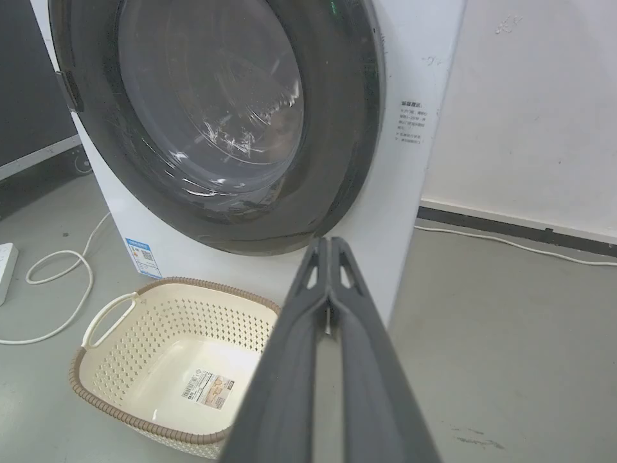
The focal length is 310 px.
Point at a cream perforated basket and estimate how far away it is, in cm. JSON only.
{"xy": [164, 372], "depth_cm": 60.1}
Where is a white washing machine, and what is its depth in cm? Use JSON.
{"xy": [255, 103], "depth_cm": 45.8}
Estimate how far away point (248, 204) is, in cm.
47.7
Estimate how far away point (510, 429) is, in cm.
53.5
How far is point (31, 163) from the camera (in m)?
1.022
